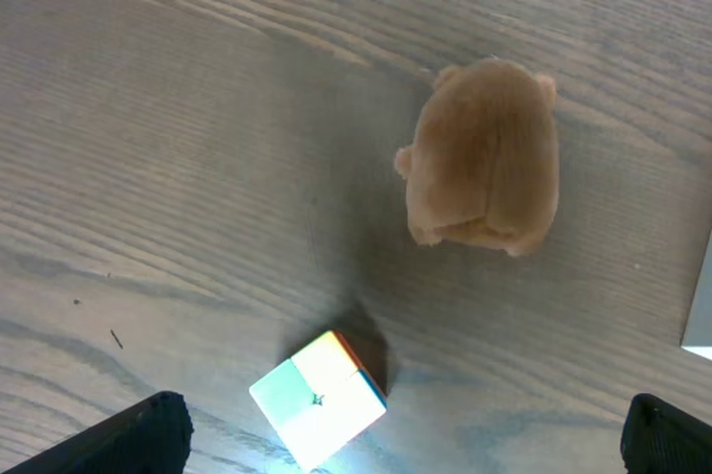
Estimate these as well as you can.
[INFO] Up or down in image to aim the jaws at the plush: up
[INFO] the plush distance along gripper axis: 6.0 in
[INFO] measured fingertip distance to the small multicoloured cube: 5.5 in
